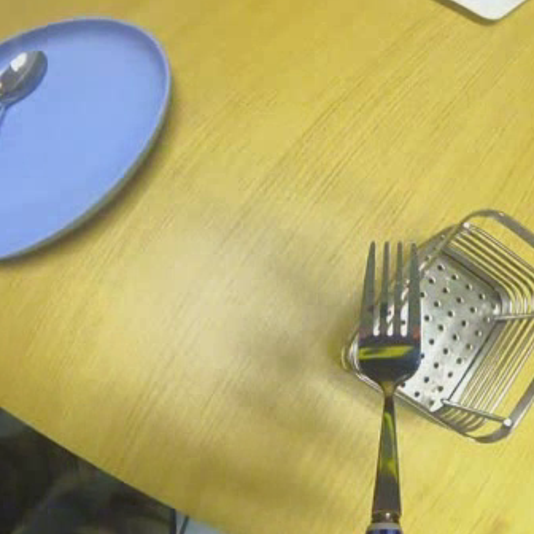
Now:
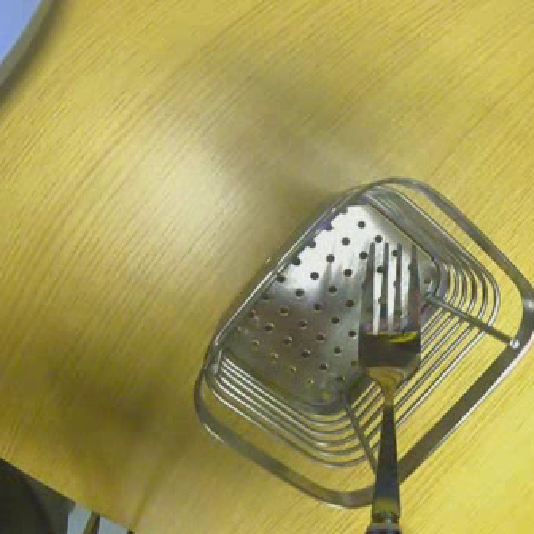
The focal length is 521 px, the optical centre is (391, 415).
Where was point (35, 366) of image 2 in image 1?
[181, 401]
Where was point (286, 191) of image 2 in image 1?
[379, 255]
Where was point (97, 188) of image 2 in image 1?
[230, 252]
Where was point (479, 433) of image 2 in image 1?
out of view
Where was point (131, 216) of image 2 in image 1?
[261, 274]
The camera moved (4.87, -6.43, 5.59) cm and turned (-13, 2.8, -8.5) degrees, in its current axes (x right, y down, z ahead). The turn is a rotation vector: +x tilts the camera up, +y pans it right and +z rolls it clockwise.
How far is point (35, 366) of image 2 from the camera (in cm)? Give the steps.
Match in image 1: (181, 401)
Lens distortion: too large to triangulate
Depth ≈ 21.9 cm
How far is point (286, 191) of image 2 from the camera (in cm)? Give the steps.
Match in image 1: (379, 255)
Lens distortion: too large to triangulate
Depth ≈ 21.5 cm
